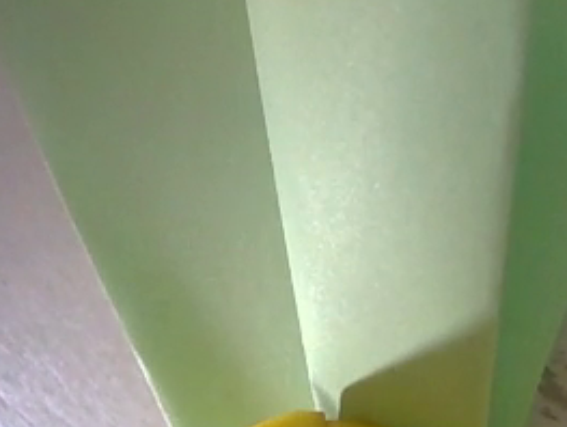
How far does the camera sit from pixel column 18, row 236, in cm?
11.9 cm

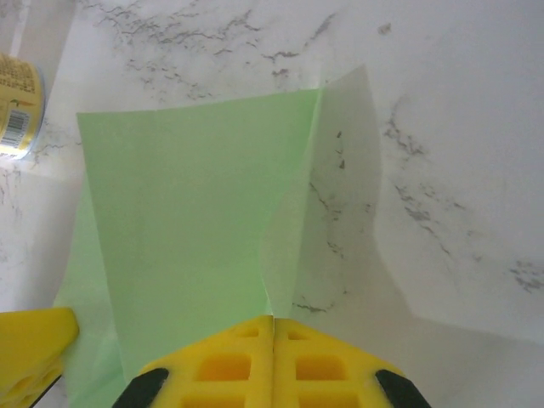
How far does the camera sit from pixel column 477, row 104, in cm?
9.0 cm

